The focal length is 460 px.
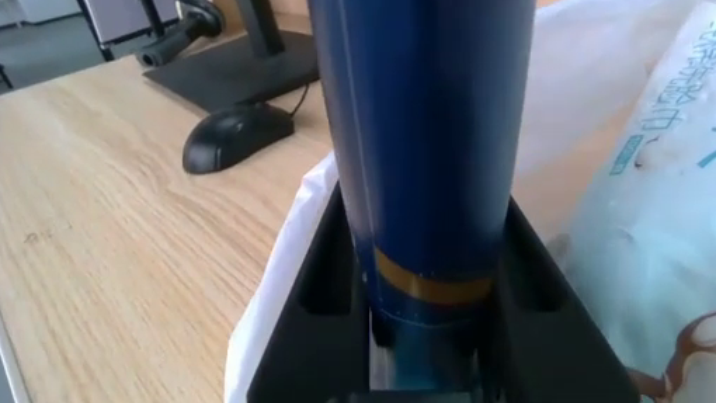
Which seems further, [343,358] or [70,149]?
[70,149]

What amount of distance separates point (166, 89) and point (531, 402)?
53.5 centimetres

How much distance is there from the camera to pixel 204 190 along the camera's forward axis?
1.055ft

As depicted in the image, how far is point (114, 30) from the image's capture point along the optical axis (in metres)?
1.01

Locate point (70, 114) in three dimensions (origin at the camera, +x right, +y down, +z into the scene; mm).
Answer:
(-314, -96, 518)

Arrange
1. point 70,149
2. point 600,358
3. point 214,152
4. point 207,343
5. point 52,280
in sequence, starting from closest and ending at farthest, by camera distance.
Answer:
point 600,358 < point 207,343 < point 52,280 < point 214,152 < point 70,149

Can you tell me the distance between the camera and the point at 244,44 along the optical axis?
59.4cm

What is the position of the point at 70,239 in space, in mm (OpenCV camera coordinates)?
(-180, 24, 298)

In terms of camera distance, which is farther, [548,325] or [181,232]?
[181,232]

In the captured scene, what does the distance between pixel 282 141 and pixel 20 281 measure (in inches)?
7.37

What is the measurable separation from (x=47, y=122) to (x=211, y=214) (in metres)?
0.34

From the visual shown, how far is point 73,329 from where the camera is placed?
23.0 centimetres

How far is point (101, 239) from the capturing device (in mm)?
292

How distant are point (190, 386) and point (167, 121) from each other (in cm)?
31.9

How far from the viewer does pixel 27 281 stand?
0.27 m

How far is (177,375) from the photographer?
195 mm

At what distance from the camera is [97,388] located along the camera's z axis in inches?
7.76

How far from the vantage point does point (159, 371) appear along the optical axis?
19.9 cm

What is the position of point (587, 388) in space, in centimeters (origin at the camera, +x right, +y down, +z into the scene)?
(3.3, 2.7, 6.4)

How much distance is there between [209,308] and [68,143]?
12.36 inches

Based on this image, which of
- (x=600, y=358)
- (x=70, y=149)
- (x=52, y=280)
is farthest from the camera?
(x=70, y=149)

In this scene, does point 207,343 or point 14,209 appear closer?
point 207,343

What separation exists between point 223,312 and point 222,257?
42mm
